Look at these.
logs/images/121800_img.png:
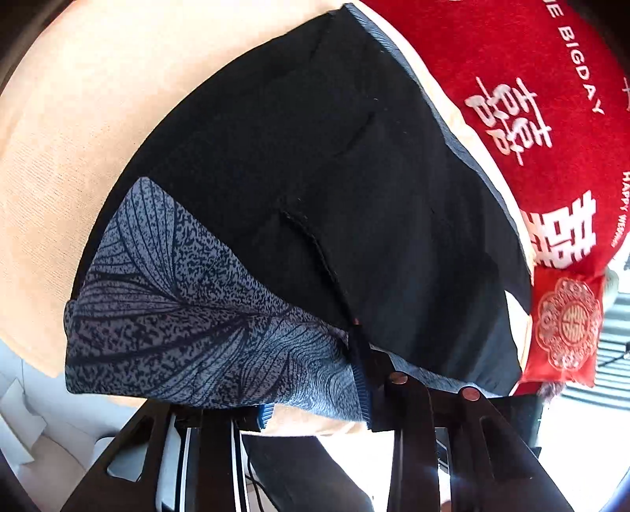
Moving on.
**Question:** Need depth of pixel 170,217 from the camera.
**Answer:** Approximately 0.072 m.

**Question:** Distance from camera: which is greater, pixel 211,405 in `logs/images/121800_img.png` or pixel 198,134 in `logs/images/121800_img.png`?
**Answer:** Pixel 198,134 in `logs/images/121800_img.png`.

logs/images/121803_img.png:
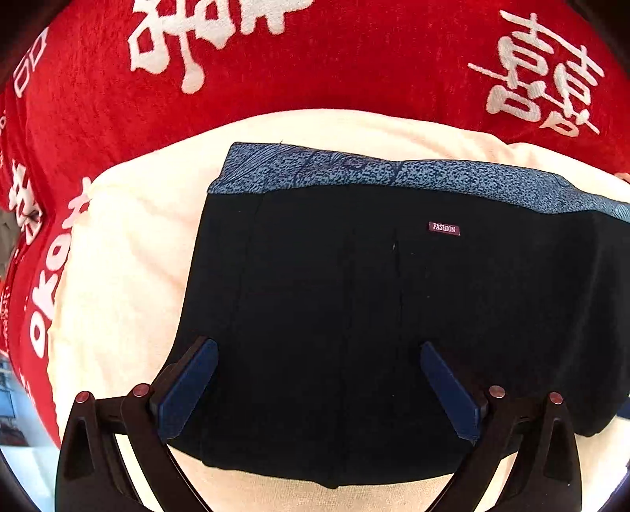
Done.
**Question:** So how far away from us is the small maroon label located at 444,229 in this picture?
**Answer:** Approximately 0.116 m.

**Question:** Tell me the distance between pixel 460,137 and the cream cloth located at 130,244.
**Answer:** Approximately 0.298 m.

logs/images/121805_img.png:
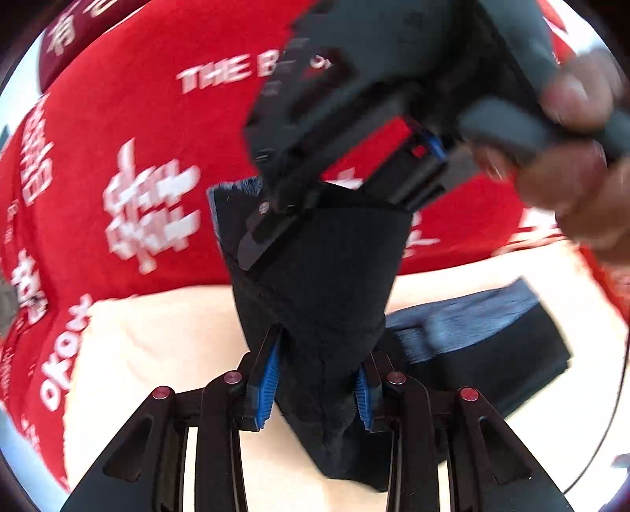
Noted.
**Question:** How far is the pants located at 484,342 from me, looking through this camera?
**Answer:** Approximately 0.242 m.

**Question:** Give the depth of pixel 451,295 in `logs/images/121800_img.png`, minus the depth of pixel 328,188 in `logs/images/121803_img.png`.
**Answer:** 0.057 m.

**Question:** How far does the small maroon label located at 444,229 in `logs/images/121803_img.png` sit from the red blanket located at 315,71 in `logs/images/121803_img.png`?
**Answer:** Approximately 0.150 m.

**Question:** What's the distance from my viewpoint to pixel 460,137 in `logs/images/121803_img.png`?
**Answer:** Approximately 0.166 m.

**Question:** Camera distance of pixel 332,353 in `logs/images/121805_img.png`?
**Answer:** Approximately 0.093 m.

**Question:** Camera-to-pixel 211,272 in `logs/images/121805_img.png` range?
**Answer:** Approximately 0.336 m.

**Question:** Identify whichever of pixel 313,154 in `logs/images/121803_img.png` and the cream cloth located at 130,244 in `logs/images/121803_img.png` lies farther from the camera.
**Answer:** The cream cloth located at 130,244 in `logs/images/121803_img.png`.

